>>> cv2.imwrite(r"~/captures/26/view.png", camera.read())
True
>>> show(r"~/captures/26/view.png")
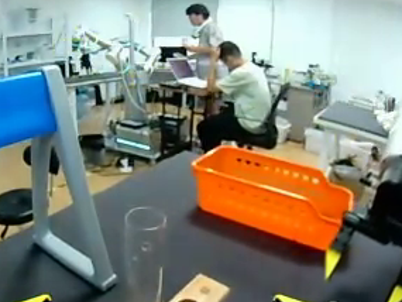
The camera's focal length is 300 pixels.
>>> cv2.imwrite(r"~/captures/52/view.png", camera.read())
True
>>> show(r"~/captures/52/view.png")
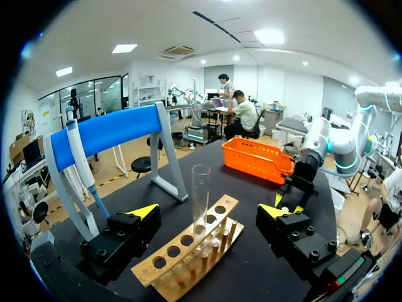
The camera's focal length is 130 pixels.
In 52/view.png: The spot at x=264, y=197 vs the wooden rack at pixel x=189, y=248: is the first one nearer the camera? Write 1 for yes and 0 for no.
0
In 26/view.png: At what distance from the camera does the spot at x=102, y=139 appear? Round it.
9 ft
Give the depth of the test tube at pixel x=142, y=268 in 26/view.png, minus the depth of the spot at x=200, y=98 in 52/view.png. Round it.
-10 ft
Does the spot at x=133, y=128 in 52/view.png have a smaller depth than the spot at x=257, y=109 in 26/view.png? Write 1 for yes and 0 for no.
1
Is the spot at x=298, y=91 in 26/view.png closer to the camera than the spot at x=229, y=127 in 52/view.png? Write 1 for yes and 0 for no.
0
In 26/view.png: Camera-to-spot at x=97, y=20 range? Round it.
17 ft
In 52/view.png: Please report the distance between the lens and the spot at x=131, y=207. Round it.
1 ft
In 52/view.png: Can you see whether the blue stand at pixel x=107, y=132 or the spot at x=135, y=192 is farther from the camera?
the spot at x=135, y=192
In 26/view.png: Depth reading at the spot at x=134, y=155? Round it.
9 ft
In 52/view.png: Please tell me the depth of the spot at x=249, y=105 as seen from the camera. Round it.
7 ft
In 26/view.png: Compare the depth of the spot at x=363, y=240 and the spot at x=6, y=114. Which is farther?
the spot at x=363, y=240
